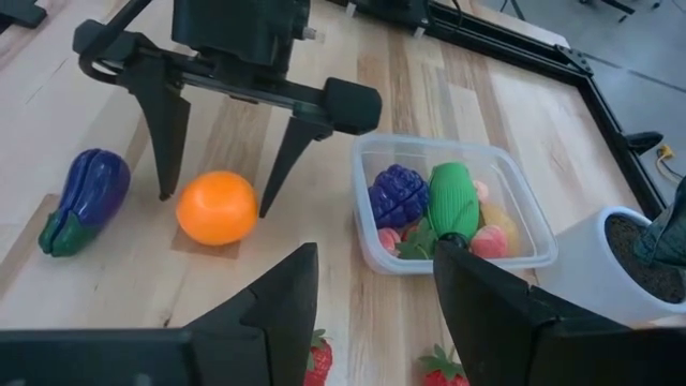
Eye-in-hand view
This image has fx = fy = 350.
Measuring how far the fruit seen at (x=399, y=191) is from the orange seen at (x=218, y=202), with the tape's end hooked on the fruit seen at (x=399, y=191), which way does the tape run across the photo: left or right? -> left
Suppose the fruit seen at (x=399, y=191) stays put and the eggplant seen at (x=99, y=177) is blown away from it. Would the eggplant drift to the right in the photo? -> no
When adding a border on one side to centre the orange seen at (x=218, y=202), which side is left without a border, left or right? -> right
